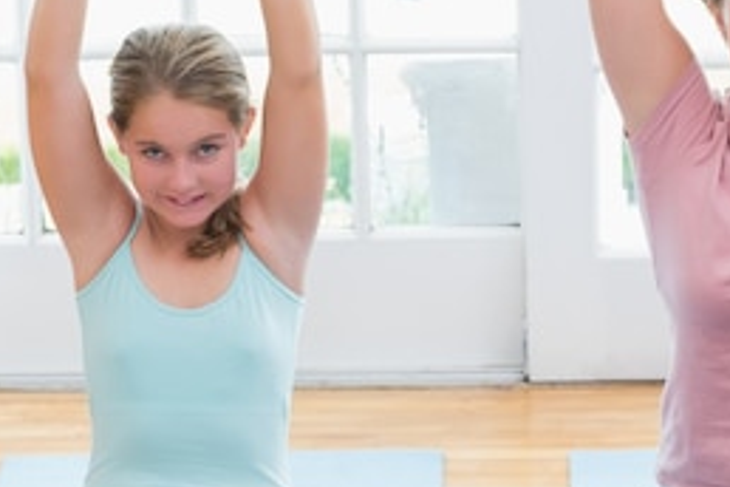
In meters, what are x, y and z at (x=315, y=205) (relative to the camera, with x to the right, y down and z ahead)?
(-0.06, -0.04, 3.11)

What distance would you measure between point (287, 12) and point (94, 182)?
315 millimetres

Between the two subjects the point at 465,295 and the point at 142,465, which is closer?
the point at 142,465

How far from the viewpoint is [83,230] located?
122 inches

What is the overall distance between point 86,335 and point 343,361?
3.93 ft

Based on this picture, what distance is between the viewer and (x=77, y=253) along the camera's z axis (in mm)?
3120

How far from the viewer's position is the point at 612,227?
4248 mm

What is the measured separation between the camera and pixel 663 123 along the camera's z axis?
303 centimetres

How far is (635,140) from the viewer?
120 inches

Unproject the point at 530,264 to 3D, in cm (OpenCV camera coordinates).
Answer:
(26, 3, 420)

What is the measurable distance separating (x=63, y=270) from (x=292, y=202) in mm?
1256

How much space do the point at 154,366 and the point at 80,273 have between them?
157 mm

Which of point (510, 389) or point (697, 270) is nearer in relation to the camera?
point (697, 270)

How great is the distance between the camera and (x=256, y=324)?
3.07m

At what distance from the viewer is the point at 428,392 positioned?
423 centimetres

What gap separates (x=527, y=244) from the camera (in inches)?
165

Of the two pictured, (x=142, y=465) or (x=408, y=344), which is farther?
(x=408, y=344)

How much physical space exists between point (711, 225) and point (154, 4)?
1442 mm

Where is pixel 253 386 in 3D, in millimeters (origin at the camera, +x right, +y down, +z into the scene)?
(-129, 166, 3063)

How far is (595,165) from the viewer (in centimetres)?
416

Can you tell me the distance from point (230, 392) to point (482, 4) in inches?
50.3
